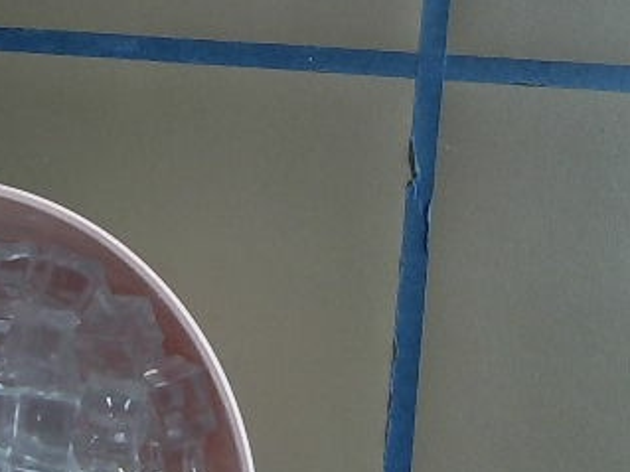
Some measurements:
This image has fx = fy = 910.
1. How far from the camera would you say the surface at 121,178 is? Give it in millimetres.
~360 millimetres
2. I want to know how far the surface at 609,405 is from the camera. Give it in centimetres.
~35.4 centimetres
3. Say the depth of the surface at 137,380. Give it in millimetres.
~304 millimetres
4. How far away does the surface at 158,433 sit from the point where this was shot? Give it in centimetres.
~30.4 centimetres
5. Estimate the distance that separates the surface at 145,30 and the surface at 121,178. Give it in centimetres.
~6.1 centimetres
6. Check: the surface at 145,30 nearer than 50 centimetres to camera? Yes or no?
yes
